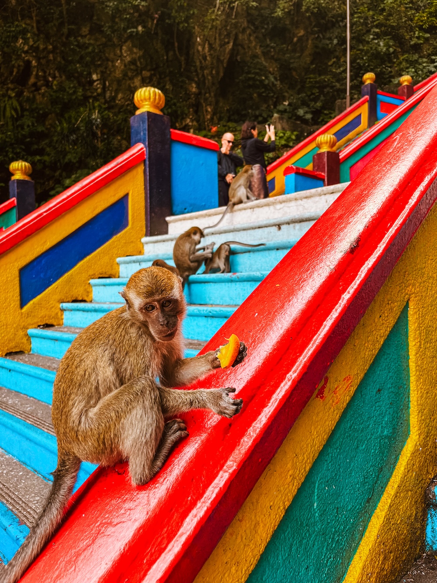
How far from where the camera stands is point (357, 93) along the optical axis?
1698 cm

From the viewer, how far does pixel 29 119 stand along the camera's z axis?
12.5 metres

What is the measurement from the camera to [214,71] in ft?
54.2

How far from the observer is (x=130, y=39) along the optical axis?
15039 millimetres

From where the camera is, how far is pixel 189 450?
111cm

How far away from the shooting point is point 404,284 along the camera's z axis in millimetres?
1535

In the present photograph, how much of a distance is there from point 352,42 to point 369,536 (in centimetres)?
1979

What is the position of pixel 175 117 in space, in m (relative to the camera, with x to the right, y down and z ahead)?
(-1.53, -6.24, 15.62)

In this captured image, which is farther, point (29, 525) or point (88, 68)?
point (88, 68)

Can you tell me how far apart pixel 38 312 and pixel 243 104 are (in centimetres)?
1522

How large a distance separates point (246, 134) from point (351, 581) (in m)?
6.08

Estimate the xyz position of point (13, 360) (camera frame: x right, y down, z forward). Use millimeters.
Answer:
(-1589, 535, 3371)

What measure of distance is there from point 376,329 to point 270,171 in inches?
328

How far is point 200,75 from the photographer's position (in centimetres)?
1636

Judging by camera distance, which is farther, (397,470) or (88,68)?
(88,68)

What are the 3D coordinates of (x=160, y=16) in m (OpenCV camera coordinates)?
(-2.05, -9.64, 15.29)

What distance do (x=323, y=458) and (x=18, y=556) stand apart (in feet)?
3.05

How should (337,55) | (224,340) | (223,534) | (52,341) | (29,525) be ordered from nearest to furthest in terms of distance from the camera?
(223,534), (224,340), (29,525), (52,341), (337,55)

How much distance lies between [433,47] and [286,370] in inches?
787

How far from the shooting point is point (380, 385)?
1.48m

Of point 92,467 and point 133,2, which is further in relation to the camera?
point 133,2

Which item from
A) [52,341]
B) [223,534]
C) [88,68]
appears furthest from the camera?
[88,68]

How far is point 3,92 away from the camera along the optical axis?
12.6 metres
